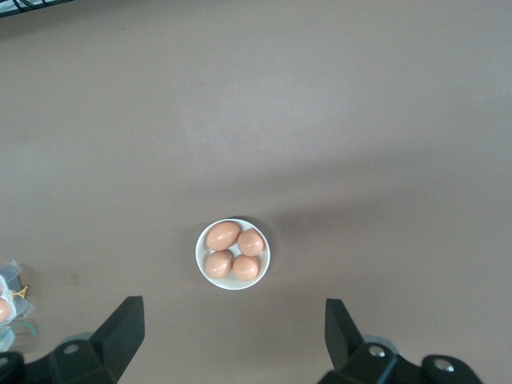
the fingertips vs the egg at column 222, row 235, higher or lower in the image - Lower
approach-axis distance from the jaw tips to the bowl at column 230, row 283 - 331 mm
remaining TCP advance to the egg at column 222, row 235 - 329 mm
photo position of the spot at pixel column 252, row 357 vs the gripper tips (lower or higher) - Lower
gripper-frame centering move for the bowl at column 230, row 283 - Left by 32 mm, down by 127 mm
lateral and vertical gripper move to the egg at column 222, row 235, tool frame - Left by 42 mm, down by 46 mm
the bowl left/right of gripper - Left
